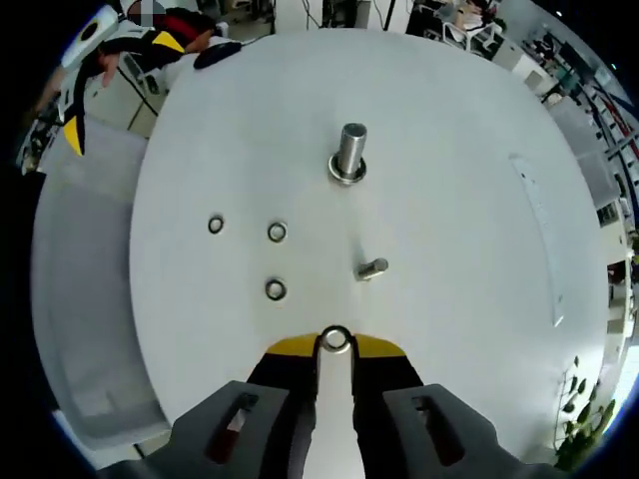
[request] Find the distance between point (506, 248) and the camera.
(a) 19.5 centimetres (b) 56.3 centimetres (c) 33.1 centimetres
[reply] a
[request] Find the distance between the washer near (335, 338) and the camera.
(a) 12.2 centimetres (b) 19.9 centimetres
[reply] a
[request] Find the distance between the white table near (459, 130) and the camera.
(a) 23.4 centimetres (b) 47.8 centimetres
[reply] a
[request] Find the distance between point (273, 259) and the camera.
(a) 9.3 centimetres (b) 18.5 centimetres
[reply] b
